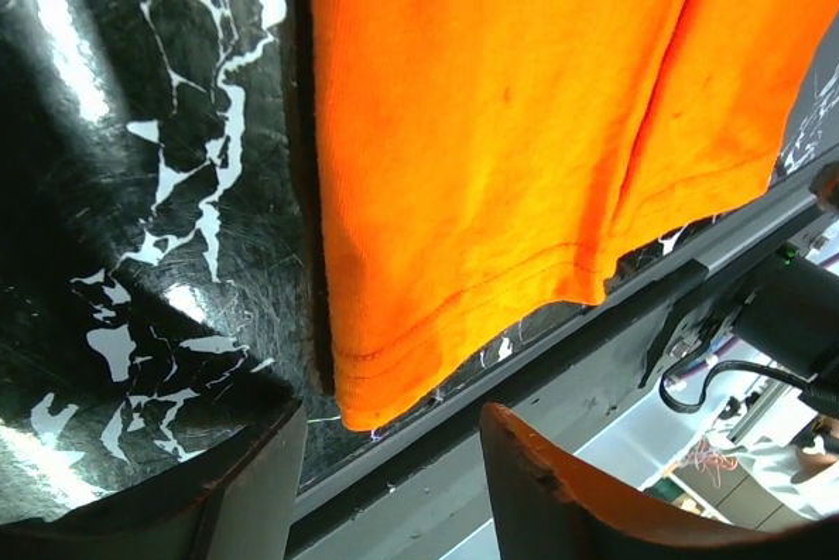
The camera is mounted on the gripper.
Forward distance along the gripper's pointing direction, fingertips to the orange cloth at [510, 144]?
around 3.9 cm
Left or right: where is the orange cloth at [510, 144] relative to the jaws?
right
